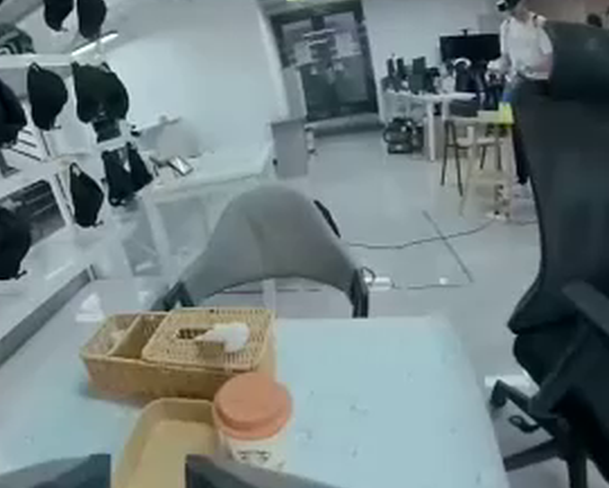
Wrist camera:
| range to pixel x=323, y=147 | 6.238 metres. |
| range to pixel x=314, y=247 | 1.025 metres. |
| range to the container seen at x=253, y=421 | 0.317 metres. |
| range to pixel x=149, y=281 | 2.034 metres. |
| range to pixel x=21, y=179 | 0.888 metres. |
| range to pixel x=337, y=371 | 0.541 metres. |
